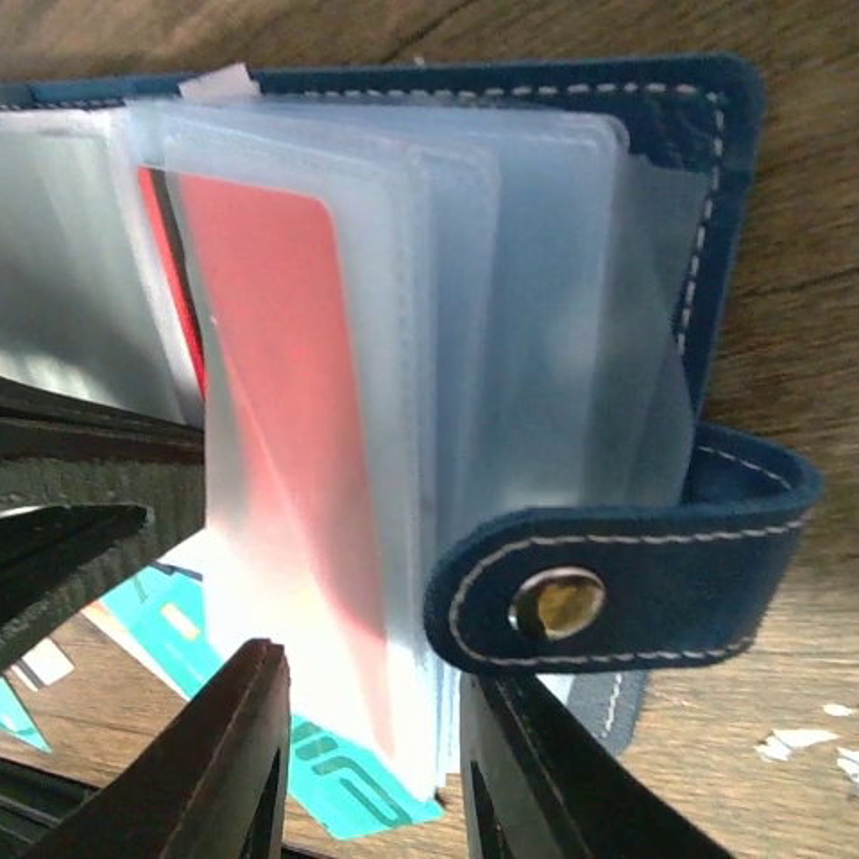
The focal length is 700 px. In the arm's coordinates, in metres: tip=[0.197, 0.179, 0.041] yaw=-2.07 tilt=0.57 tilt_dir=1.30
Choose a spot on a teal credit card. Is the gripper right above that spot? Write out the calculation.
Teal credit card: at (337, 779)
Spot straight below the gripper: (405, 641)
Offset right in the picture ≈ -0.030 m
Offset up in the picture ≈ -0.091 m
Picture right, in the arm's axes = (cos(yaw), sin(yaw)) = (cos(-2.07), sin(-2.07)) = (-0.479, -0.878)
Picture up, in the arm's axes = (-sin(yaw), cos(yaw)) = (0.878, -0.479)
Move = offset right × picture right + offset up × picture up = -0.030 × (-0.479, -0.878) + (-0.091) × (0.878, -0.479) = (-0.066, 0.070) m
Goal = tip + move = (0.197, 0.179) + (-0.066, 0.070) = (0.131, 0.249) m
Length of the move = √((-0.066)² + 0.070²) = 0.096 m
Lined up (within 0.02 m)? 0.096 ≥ 0.02, so no
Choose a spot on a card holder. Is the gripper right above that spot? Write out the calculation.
Card holder: at (691, 571)
Spot straight below the gripper: (405, 641)
Offset right in the picture ≈ 0.032 m
Offset up in the picture ≈ 0.035 m
Picture right, in the arm's axes = (cos(yaw), sin(yaw)) = (cos(-2.07), sin(-2.07)) = (-0.479, -0.878)
Picture up, in the arm's axes = (-sin(yaw), cos(yaw)) = (0.878, -0.479)
Move = offset right × picture right + offset up × picture up = 0.032 × (-0.479, -0.878) + 0.035 × (0.878, -0.479) = (0.015, -0.045) m
Goal = tip + move = (0.197, 0.179) + (0.015, -0.045) = (0.212, 0.134) m
Length of the move = √(0.015² + (-0.045)²) = 0.047 m
Lined up (within 0.02 m)? 0.047 ≥ 0.02, so no
